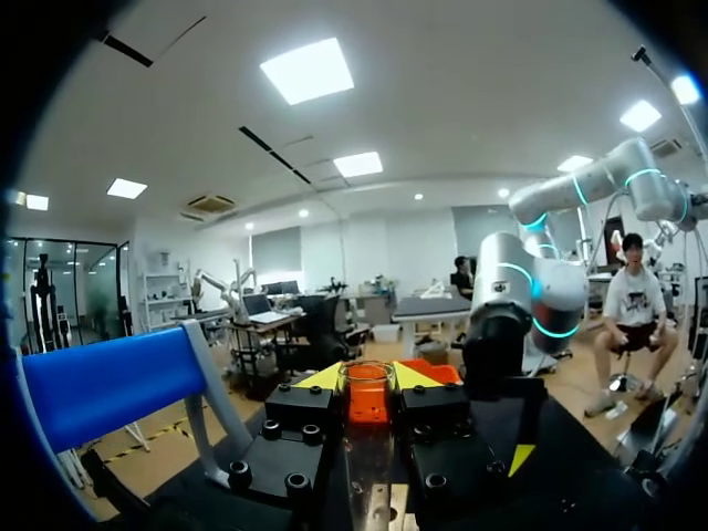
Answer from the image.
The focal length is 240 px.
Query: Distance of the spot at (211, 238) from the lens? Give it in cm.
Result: 463.1 cm, roughly.
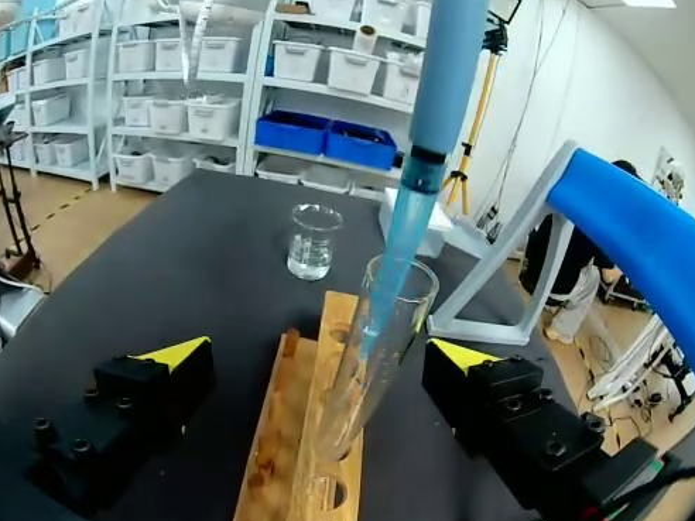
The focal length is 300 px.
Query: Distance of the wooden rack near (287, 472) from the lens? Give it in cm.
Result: 17.7 cm, roughly.
